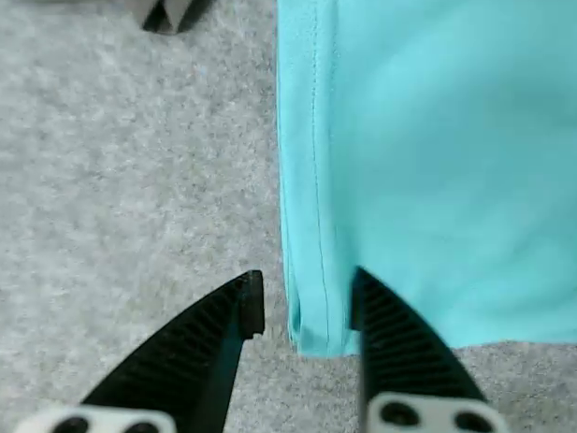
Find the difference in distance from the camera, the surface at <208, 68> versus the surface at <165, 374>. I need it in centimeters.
Approx. 6.8 centimetres
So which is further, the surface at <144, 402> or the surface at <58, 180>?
The surface at <58, 180>
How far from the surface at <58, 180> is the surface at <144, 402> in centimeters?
Approx. 12.2 centimetres
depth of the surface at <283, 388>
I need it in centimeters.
Approx. 21.1 centimetres
